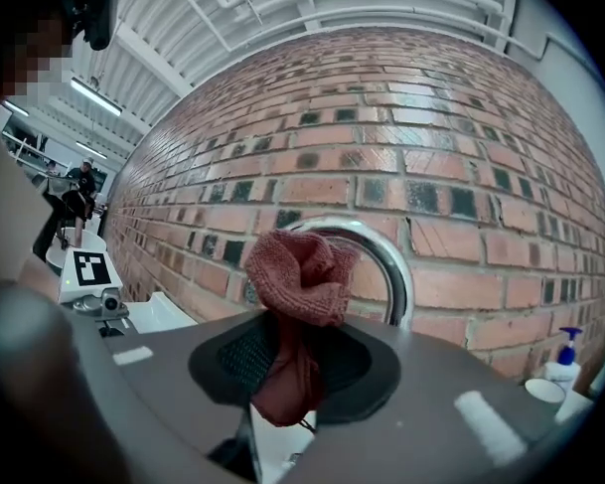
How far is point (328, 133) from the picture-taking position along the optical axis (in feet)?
0.805

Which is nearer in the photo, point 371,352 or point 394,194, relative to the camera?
point 371,352

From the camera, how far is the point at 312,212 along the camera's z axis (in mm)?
226

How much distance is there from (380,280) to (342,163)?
189 millimetres

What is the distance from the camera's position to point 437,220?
165 mm

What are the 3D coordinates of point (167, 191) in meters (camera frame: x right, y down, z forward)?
(-0.498, -0.182, 0.423)

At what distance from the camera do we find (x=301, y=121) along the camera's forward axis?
10.77 inches

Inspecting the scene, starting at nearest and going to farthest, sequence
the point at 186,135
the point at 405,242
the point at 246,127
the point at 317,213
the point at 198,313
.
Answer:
the point at 405,242, the point at 317,213, the point at 198,313, the point at 246,127, the point at 186,135

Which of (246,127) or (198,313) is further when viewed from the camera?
(246,127)

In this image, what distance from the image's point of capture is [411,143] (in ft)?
0.631

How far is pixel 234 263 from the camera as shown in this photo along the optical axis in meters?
0.255

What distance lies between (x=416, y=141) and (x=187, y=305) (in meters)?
0.566

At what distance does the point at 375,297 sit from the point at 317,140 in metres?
0.281

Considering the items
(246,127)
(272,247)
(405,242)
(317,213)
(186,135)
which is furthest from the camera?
(186,135)

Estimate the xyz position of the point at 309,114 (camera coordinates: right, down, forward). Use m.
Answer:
(0.016, -0.283, 0.272)

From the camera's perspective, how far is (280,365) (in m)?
0.089

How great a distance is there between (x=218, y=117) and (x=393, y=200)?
650 millimetres

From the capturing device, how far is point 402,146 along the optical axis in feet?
0.645

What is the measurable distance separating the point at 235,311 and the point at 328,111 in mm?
438

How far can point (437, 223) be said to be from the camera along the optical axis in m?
0.164

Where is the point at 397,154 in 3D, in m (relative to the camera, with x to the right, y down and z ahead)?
(0.155, -0.140, 0.197)

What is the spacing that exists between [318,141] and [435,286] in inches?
11.83

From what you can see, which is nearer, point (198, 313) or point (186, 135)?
point (198, 313)
